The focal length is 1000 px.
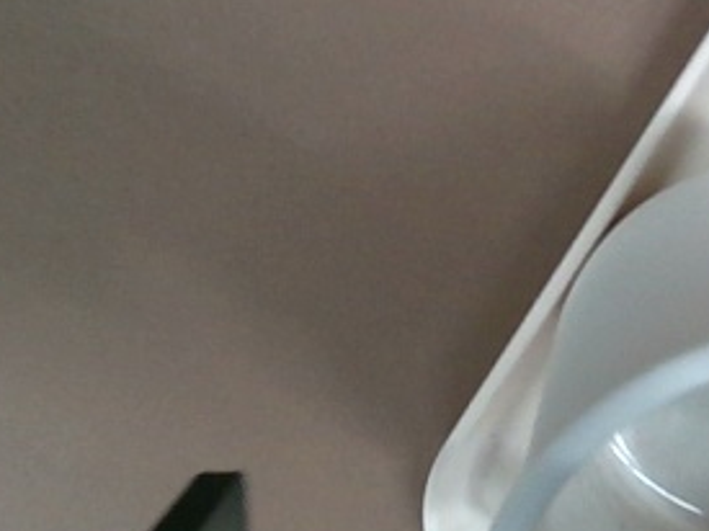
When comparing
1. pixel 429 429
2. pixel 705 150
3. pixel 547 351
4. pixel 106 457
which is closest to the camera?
pixel 705 150

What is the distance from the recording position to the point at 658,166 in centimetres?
18.4

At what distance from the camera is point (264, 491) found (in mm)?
242

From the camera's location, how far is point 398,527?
0.774 ft

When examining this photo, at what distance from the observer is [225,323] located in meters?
0.229

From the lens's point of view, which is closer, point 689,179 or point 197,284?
point 689,179

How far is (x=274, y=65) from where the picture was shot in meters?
0.205

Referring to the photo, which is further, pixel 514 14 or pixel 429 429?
pixel 429 429

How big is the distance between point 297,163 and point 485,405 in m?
0.063

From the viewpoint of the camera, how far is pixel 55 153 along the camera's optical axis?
0.225 m

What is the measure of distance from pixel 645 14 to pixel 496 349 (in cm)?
7.7

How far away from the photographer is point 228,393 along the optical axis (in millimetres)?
235

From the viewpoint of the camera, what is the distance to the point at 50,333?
0.793 feet

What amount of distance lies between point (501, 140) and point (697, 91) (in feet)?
0.133

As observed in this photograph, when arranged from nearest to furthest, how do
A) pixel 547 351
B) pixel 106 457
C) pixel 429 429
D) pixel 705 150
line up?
pixel 705 150
pixel 547 351
pixel 429 429
pixel 106 457

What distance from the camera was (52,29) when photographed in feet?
0.706

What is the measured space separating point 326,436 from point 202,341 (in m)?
0.034

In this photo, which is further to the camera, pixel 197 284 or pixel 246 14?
pixel 197 284

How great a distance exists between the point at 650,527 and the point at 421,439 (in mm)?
53

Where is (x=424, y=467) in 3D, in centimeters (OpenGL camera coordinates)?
(1.6, -4.5, -22.9)

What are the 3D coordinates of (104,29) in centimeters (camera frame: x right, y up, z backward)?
(-5.0, 4.8, -21.2)

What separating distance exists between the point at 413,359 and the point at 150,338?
59 millimetres

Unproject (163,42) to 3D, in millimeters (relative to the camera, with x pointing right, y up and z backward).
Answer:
(-38, 45, -209)
